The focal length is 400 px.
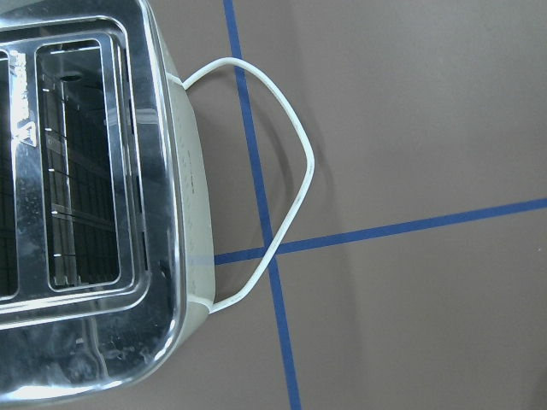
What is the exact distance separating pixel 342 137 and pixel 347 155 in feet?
0.065

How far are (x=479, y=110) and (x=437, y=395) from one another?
0.967 feet

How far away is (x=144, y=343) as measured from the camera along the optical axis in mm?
205

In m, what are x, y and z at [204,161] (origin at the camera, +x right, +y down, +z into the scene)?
(-0.071, -0.047, 0.408)

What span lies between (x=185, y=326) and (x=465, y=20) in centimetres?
43.7

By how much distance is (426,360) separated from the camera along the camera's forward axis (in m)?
0.384

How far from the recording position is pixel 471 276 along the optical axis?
1.302 ft

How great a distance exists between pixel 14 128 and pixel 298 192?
0.249m

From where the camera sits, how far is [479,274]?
397 millimetres

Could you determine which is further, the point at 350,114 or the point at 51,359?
the point at 350,114

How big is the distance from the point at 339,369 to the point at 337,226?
0.137 metres

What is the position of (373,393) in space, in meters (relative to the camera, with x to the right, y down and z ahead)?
(0.096, 0.178, 0.378)

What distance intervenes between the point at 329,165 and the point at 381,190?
60 mm

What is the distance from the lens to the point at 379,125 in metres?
0.418

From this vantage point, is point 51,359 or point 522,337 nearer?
point 51,359

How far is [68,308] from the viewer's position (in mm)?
207

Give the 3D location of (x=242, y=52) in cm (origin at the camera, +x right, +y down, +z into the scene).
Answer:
(-3.4, -16.6, 42.6)

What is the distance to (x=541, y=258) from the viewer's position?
402mm

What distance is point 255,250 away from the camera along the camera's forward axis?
0.395 meters

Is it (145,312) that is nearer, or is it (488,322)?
(145,312)

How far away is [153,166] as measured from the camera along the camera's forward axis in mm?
220

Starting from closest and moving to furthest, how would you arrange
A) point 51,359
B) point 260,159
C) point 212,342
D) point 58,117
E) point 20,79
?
point 51,359
point 20,79
point 58,117
point 212,342
point 260,159

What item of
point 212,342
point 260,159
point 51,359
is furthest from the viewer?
point 260,159
